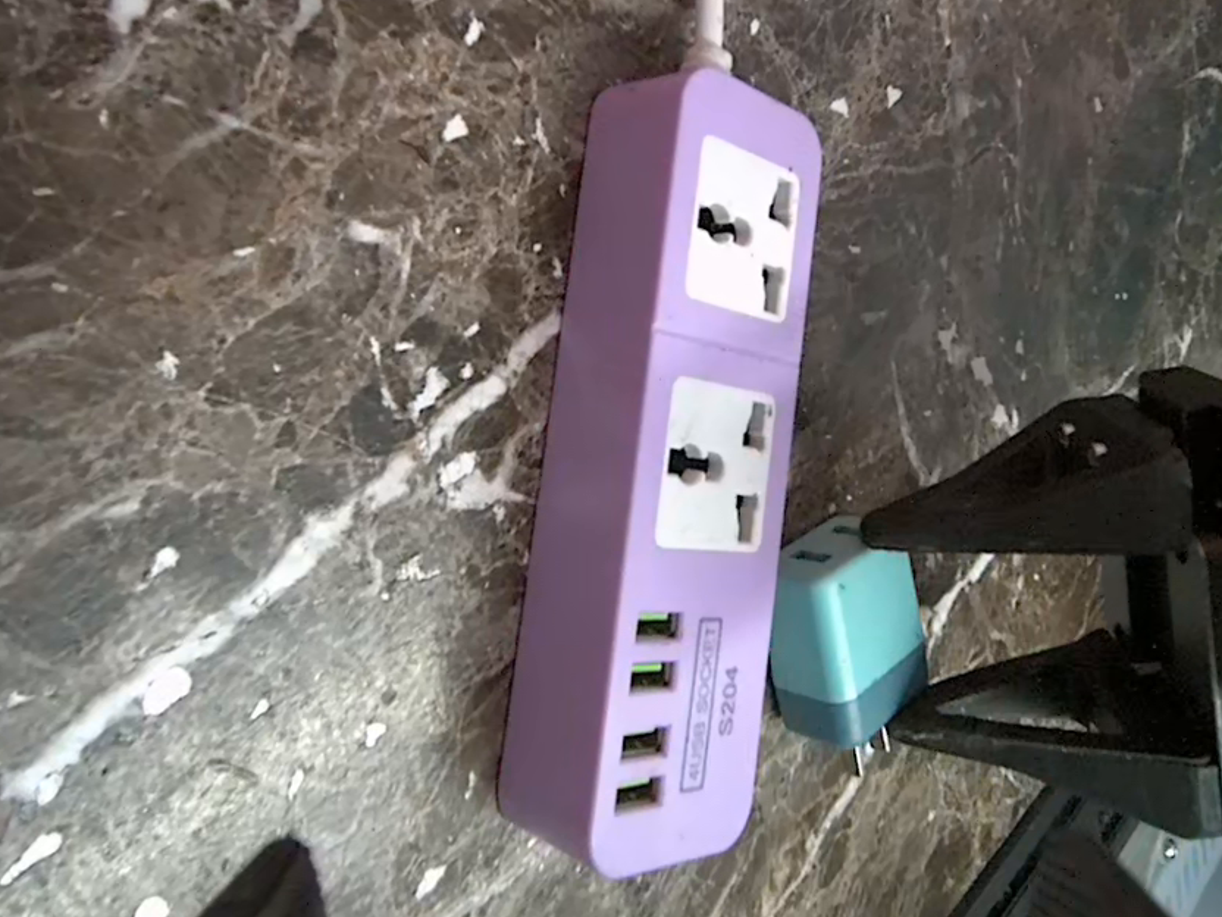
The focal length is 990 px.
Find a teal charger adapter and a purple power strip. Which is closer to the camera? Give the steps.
Teal charger adapter: at (851, 626), depth ≈ 23.7 cm
Purple power strip: at (626, 779), depth ≈ 19.8 cm
Comparison: 19.8 < 23.7
Closer to the camera: purple power strip
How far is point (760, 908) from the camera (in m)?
0.272
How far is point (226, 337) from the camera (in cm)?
17.7
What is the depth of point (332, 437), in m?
0.190
